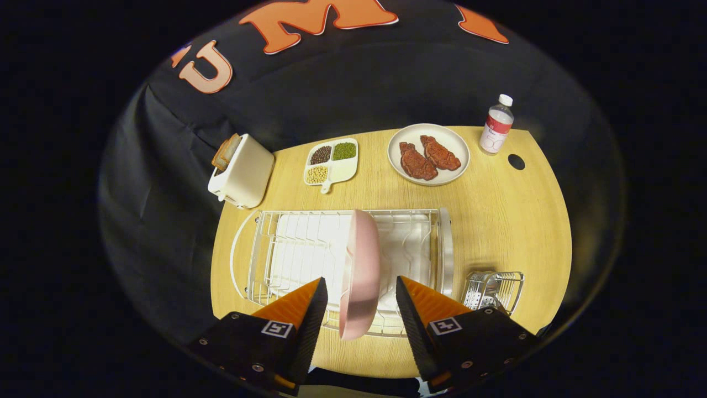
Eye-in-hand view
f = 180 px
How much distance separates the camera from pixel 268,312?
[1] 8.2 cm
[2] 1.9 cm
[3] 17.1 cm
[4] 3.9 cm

[1]

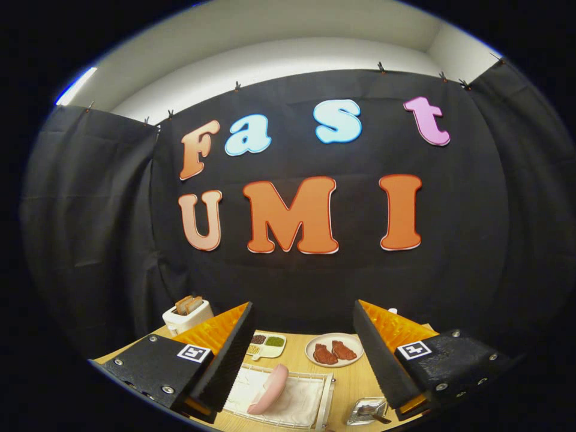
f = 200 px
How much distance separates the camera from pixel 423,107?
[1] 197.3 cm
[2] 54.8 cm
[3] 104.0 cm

[2]

